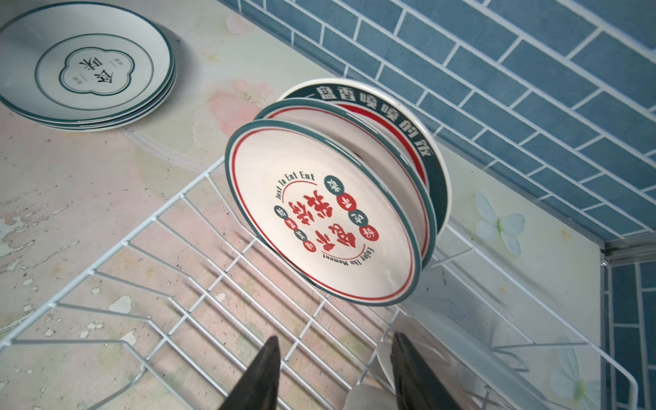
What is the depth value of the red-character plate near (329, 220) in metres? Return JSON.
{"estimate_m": 0.205}
